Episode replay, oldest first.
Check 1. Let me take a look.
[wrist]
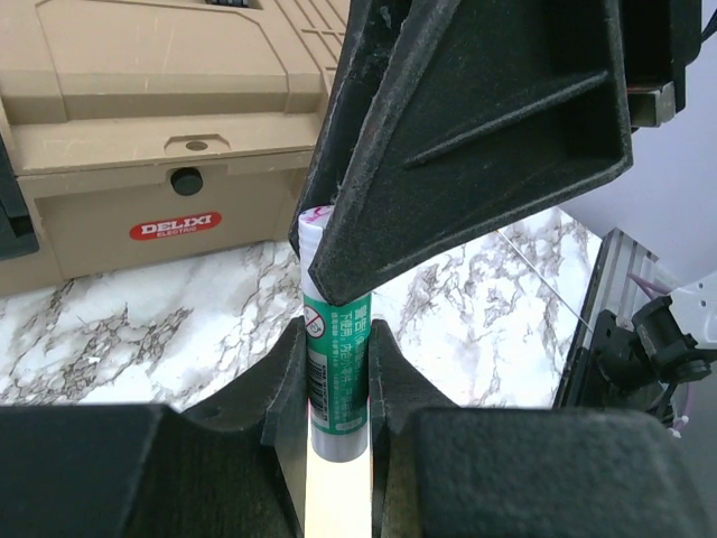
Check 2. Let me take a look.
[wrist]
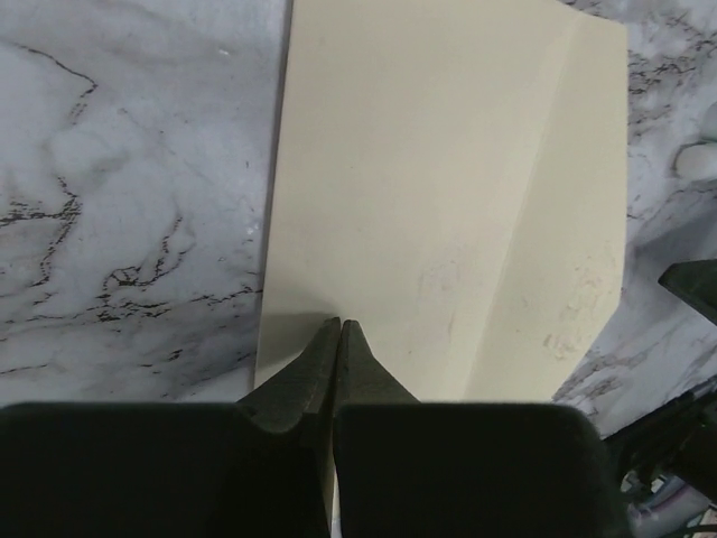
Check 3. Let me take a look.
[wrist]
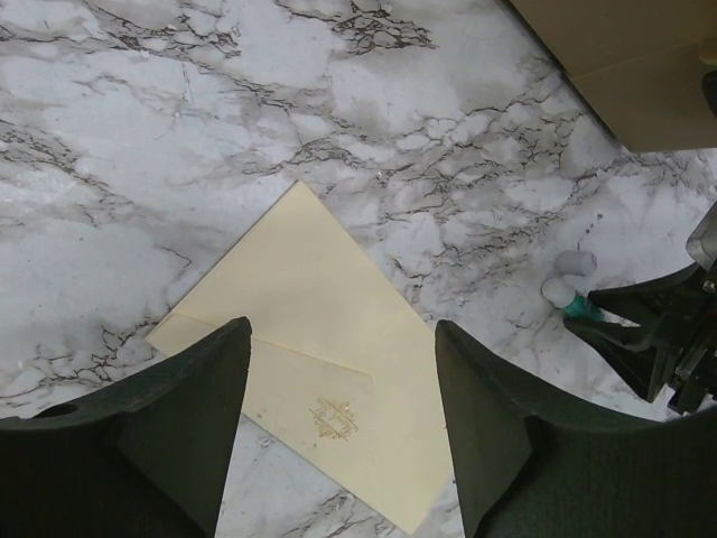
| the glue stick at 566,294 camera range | 33.5 cm. |
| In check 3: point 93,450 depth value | 6.2 cm. |
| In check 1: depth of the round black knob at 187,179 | 33.2 cm. |
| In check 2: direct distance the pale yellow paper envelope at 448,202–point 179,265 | 9.5 cm. |
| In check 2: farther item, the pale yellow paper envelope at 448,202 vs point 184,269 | The pale yellow paper envelope at 448,202. |
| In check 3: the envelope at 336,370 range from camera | 25.8 cm. |
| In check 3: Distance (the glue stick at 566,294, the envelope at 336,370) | 19.3 cm. |
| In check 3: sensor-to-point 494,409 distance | 8.4 cm. |
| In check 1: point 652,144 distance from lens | 66.4 cm. |
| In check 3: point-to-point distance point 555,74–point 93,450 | 36.5 cm. |
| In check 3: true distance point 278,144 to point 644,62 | 23.3 cm. |
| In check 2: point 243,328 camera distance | 14.1 cm. |
